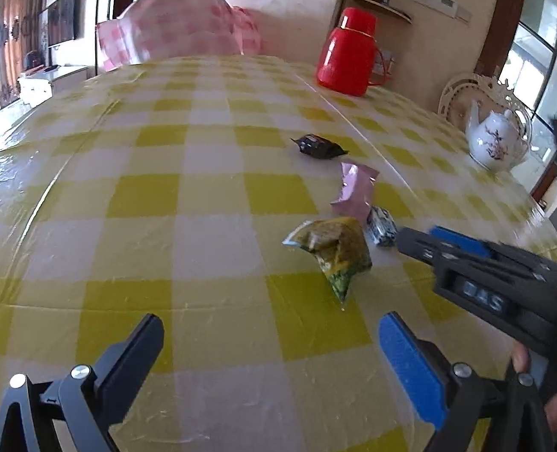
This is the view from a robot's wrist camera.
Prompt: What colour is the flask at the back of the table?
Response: Red

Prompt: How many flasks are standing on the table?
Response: One

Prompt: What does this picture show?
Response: A gripper reaches over a table with a checked cloth, where a few small wrapped items lie in front of a flask and a teapot.

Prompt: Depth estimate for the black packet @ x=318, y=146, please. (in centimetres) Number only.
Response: 28

